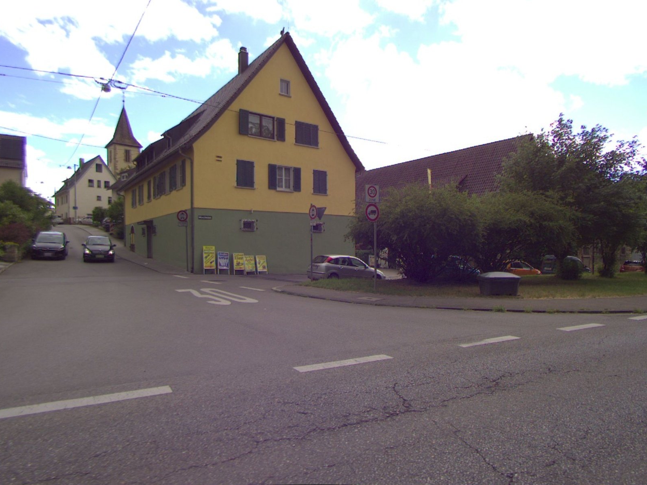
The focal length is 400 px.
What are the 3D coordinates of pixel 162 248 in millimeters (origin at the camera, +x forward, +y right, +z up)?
(25304, -10356, -349)

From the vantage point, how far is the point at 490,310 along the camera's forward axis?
392 inches

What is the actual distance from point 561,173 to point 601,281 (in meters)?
4.94

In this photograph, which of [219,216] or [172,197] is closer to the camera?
[219,216]

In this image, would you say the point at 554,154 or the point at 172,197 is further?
the point at 172,197

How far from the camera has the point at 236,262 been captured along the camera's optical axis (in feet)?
71.7

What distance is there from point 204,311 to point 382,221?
7.87m

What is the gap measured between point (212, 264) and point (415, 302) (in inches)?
516

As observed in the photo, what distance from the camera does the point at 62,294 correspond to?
37.3ft

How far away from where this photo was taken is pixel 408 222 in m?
13.6

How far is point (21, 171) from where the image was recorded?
50.4 m

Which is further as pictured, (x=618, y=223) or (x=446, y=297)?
(x=618, y=223)

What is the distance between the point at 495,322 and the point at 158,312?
287 inches

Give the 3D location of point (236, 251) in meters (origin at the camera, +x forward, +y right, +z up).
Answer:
(22.04, -4.84, -0.46)

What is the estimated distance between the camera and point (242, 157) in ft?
73.2

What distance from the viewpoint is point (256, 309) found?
31.4 feet

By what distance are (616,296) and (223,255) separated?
1710 cm

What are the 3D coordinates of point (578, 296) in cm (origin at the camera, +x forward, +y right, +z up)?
(1241, 784, -160)

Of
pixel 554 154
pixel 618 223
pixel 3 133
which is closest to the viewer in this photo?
pixel 618 223

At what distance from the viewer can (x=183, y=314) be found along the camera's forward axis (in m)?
8.58

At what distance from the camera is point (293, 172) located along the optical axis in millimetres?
24338

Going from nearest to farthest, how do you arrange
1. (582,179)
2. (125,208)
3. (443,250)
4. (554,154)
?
(443,250) → (554,154) → (582,179) → (125,208)

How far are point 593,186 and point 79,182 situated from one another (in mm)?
72813
